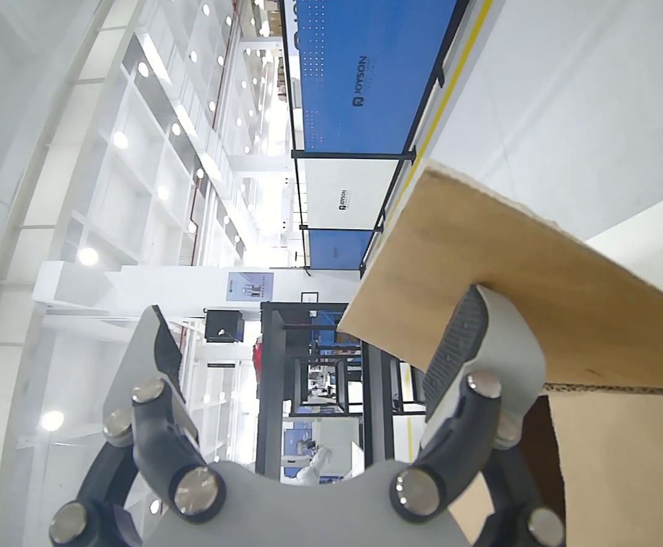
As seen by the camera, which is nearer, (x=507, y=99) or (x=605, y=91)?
(x=605, y=91)

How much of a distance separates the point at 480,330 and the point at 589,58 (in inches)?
56.52

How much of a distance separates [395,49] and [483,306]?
2386 millimetres

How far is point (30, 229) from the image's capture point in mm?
2851

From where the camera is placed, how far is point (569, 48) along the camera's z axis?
3.373ft

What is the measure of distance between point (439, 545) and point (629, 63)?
1.34 meters

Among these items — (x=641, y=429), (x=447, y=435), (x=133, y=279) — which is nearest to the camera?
(x=447, y=435)

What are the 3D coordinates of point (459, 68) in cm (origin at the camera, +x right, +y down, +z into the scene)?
(83.6, -131.9, 186.4)

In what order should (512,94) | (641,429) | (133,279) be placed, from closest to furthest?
(641,429) < (512,94) < (133,279)

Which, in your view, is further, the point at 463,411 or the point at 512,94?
the point at 512,94

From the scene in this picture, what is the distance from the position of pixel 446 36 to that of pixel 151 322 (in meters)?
2.44

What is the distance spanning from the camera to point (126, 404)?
0.08m

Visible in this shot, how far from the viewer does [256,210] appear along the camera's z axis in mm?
6105

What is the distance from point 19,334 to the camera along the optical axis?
8.791 ft

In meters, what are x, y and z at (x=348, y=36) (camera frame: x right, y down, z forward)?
(0.113, -1.507, 1.838)

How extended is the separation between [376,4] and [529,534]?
7.592 ft

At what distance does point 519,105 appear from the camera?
1333 mm

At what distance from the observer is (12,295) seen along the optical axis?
2.73 meters

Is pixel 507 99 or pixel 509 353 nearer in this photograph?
pixel 509 353

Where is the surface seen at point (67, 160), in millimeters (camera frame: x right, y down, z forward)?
(-2843, -1207, 3023)

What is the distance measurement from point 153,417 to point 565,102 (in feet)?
4.99

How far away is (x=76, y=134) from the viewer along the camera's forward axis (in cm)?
309.0

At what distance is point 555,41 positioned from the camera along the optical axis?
109.4 centimetres
